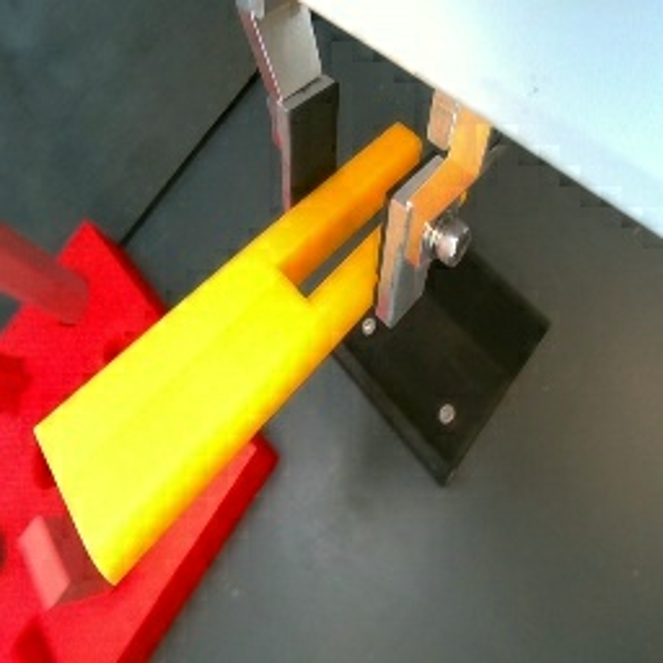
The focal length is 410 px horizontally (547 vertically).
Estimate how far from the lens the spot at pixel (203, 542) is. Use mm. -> 280 mm.
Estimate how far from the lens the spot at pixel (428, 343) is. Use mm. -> 306 mm.
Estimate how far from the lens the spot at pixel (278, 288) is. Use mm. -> 138 mm.
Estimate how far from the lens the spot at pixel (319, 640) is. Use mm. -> 283 mm.
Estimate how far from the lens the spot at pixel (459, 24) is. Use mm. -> 67 mm.
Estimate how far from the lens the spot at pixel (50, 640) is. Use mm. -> 277 mm.
